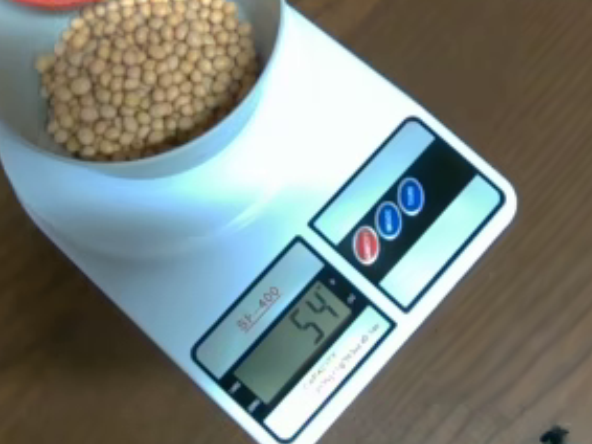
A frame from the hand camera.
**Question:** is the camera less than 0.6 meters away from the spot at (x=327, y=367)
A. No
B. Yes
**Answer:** B. Yes

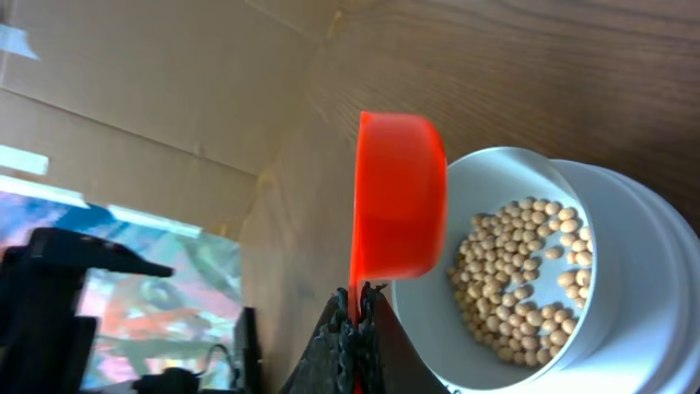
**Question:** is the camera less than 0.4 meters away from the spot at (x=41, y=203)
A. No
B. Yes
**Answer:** A. No

